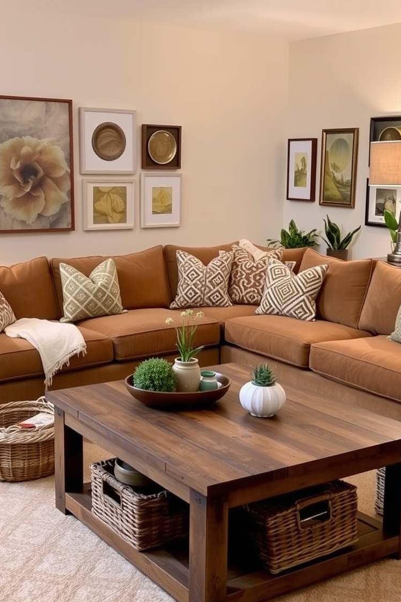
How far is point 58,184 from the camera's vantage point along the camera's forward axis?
5453mm

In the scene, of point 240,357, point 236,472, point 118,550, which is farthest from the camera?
point 240,357

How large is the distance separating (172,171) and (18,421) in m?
2.74

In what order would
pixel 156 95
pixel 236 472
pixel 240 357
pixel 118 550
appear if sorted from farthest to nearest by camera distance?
pixel 156 95
pixel 240 357
pixel 118 550
pixel 236 472

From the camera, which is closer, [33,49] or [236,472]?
[236,472]

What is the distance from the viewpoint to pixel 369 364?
4021 mm

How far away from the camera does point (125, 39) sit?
5646 mm

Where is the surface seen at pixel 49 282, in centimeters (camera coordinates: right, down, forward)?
(-98, -12, 500)

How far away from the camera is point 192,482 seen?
2391 millimetres

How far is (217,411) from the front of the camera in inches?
121

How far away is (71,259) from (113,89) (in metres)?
1.39

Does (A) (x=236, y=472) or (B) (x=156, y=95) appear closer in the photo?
(A) (x=236, y=472)

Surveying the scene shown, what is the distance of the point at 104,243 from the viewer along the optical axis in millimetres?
5798

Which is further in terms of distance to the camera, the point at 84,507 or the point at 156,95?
the point at 156,95

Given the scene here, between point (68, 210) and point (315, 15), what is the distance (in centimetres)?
218

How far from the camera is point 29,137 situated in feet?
17.3

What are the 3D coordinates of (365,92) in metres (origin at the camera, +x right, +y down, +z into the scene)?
(1.23, -1.55, 5.78)

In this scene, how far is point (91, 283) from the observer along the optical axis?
491cm

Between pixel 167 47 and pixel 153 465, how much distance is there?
13.4 ft

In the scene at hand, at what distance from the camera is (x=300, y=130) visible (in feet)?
21.2

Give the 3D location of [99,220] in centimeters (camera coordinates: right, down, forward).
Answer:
(-75, -60, 572)

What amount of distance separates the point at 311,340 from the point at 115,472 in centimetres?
183

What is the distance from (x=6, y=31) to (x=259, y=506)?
378cm
